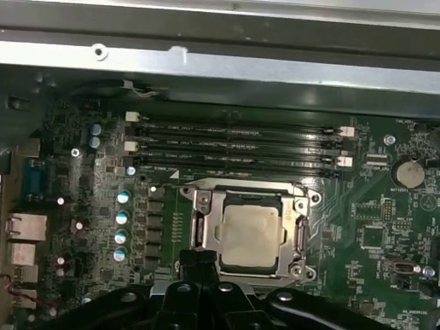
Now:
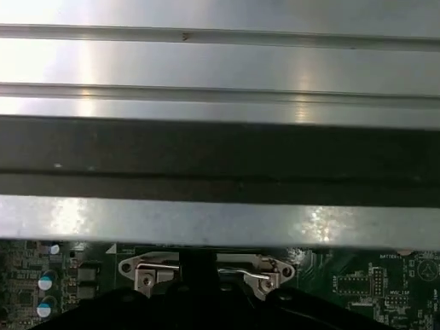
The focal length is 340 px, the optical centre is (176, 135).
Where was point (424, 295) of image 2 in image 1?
[424, 222]
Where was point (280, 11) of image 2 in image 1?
out of view
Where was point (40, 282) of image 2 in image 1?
[118, 197]
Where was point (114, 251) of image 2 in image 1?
[177, 177]
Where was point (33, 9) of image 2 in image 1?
out of view
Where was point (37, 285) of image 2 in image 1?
[114, 200]
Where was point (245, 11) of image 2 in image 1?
out of view
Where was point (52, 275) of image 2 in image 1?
[127, 193]
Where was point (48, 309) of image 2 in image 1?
[124, 219]
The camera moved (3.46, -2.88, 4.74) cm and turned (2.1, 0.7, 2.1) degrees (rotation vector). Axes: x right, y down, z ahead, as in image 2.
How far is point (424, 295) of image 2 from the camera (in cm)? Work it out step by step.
In image 1: (424, 222)
Lens distortion: small
Corrected for the turn = (424, 222) rotated by (-2.1, -0.7, -2.1) degrees = (423, 225)
Parallax in y = 225 - 295 = -70 px
Pixels from centre = 225 - 135 = 90 px
Depth = (focal length × move down - pixels from centre × move ahead) / parallax = (340 × (-2.88) - 90 × 4.74) / (-70) = (-979.2 - 426.6) / (-70) = -1405.8 / (-70) = 20.1 cm
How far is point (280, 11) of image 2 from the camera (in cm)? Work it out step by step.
In image 1: out of view, so can't triangulate
Depth by eye ≈ 22.9 cm
